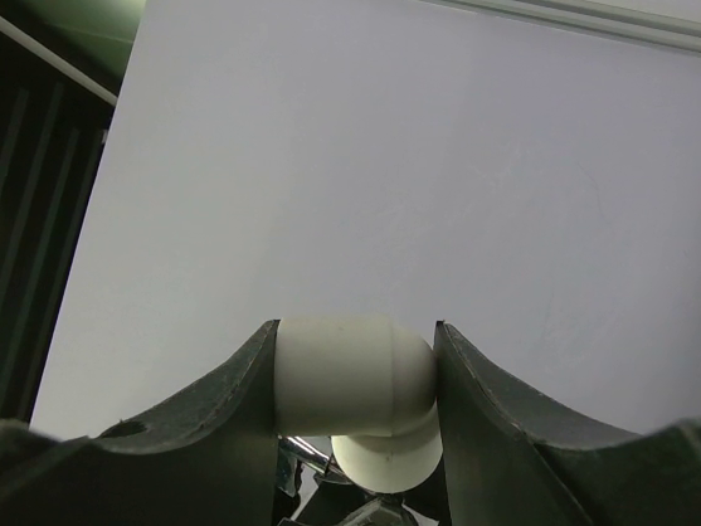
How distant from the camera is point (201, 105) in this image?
767mm

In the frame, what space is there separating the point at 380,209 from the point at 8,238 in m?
2.042

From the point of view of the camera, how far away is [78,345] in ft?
2.533

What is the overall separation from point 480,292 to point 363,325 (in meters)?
0.589

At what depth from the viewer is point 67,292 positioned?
78.0 cm

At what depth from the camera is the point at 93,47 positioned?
219.5cm

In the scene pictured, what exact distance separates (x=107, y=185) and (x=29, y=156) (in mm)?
1704

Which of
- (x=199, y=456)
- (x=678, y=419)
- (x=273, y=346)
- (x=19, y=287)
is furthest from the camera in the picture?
(x=19, y=287)

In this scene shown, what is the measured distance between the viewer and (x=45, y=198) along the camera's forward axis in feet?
7.105

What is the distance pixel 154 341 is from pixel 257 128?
0.359 metres

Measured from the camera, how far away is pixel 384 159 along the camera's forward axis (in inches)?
28.61

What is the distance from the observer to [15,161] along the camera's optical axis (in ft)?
6.933

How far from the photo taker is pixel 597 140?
688 mm

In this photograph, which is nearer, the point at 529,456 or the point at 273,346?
the point at 529,456

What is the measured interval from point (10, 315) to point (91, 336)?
5.701ft

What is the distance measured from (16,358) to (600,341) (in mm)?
2359

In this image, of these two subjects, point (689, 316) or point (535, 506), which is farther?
point (689, 316)

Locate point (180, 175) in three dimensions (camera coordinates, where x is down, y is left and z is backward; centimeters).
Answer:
(-13.3, 25.9, -76.5)

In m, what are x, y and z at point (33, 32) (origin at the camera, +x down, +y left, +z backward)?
(-0.989, 1.359, -2.176)

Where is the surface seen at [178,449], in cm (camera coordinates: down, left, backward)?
(2.3, 2.1, -6.0)

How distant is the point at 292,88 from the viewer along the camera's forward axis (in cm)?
75.0

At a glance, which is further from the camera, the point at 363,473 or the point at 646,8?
the point at 646,8

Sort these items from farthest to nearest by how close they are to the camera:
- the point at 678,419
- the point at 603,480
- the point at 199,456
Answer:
the point at 678,419 > the point at 199,456 > the point at 603,480
